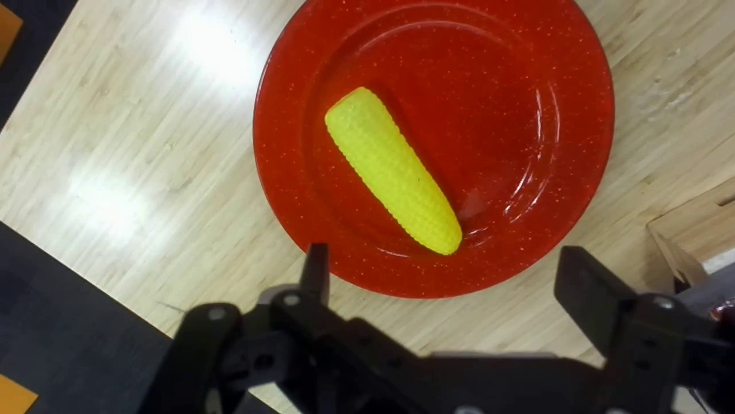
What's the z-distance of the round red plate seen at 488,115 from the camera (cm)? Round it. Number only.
31

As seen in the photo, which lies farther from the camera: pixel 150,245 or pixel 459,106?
pixel 150,245

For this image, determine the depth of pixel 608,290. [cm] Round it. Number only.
13

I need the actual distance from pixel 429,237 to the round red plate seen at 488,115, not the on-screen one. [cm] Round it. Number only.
10

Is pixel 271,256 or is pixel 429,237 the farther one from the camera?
pixel 271,256

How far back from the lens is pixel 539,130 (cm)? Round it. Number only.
31

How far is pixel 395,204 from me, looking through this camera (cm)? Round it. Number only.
30

